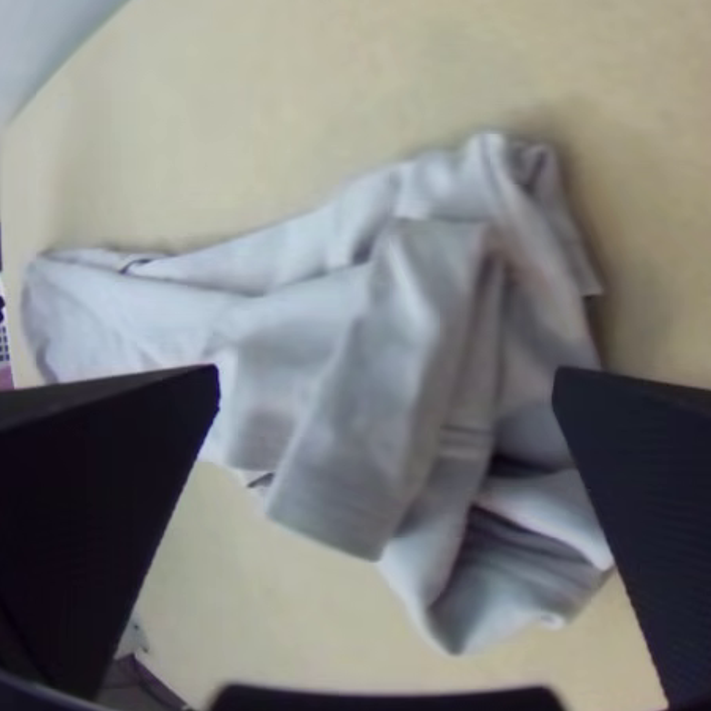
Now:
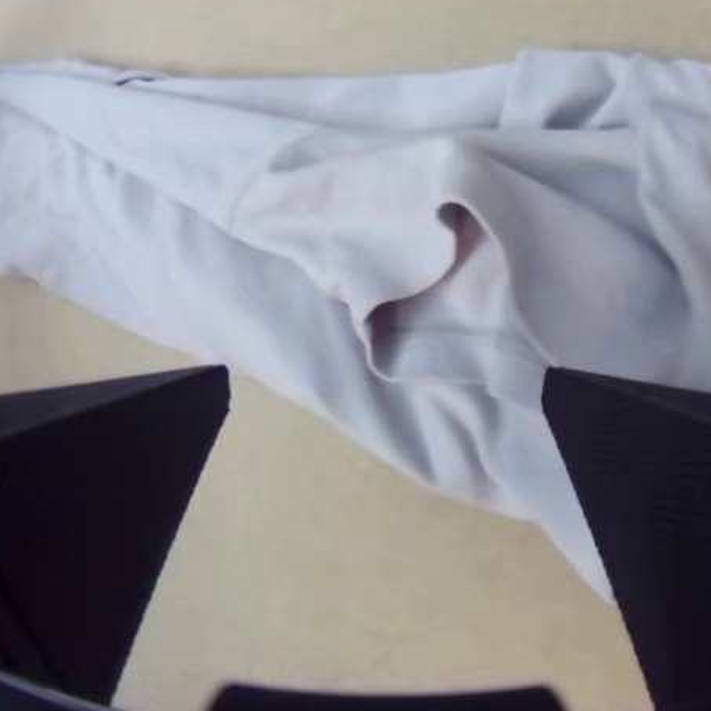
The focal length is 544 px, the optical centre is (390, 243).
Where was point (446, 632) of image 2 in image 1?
[453, 661]
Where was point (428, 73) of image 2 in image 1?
[308, 210]
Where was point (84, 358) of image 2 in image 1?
hidden
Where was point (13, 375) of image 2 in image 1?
hidden
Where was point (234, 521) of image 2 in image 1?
[290, 583]
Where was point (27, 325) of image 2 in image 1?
hidden
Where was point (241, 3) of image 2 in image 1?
[185, 181]
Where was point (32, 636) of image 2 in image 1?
on the gripper
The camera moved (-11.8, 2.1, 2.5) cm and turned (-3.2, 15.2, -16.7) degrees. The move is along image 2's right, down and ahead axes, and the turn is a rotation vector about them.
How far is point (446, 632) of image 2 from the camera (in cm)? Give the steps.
Match in image 1: (453, 661)
Lens distortion: too large to triangulate
Depth by eye ~ 20.7 cm
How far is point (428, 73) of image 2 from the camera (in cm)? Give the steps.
Match in image 1: (308, 210)
Lens distortion: small
With the camera's turn undone = (308, 210) rotated by (3.2, -15.2, 16.7) degrees = (171, 130)
Parallax in x = 171 - 428 = -257 px
Pixels from centre = 171 - 390 = -219 px
Depth = (focal length * move right - pixels from centre * move ahead) / parallax = (544 * (-11.8) - (-219) * 2.5) / (-257) = (-6419.2 - (-547.5)) / (-257) = -5871.7 / (-257) = 22.8 cm
